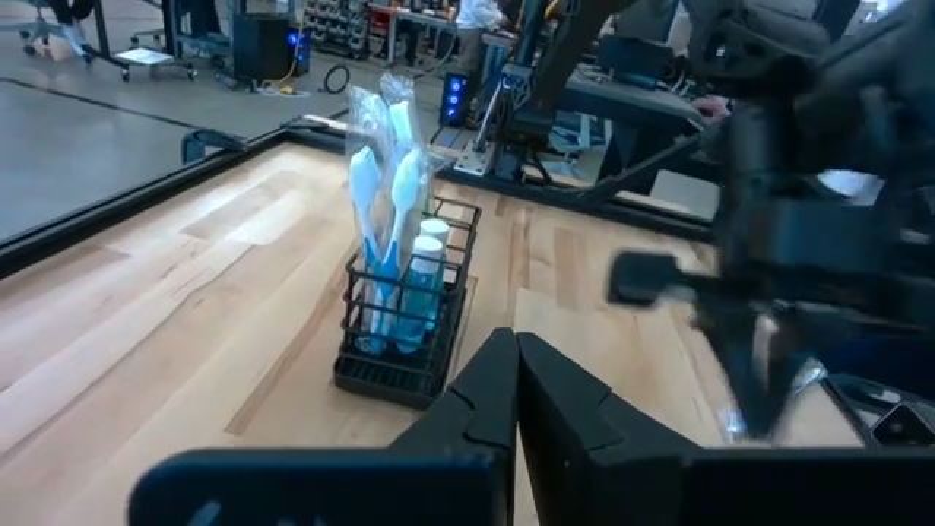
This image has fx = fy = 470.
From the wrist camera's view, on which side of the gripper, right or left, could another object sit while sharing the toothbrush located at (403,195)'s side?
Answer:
left
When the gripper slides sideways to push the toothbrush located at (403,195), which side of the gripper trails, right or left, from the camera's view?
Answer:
right
